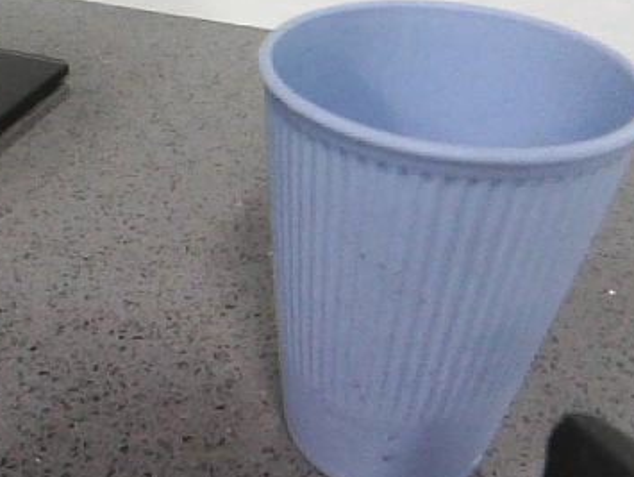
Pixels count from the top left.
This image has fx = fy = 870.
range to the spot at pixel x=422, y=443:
21.0 centimetres
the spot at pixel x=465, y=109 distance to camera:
22.2 centimetres
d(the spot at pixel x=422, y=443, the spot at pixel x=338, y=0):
32.5 centimetres
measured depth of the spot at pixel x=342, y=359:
19.6 centimetres
